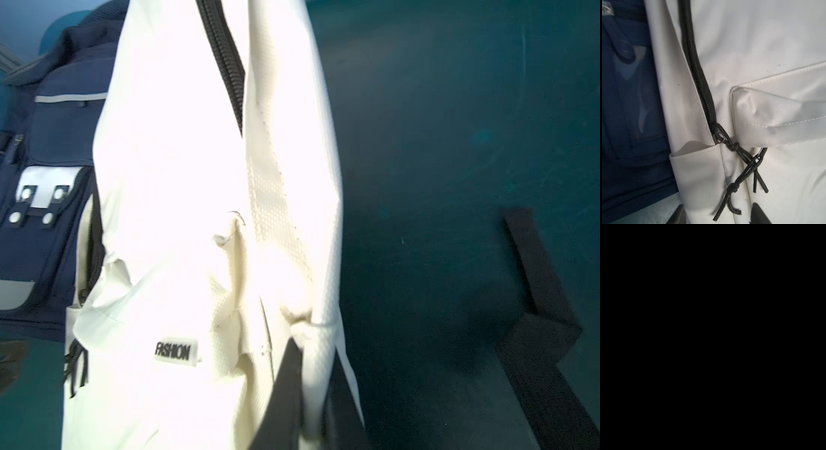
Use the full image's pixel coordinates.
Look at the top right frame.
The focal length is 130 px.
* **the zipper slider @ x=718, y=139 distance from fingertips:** 4.8 cm
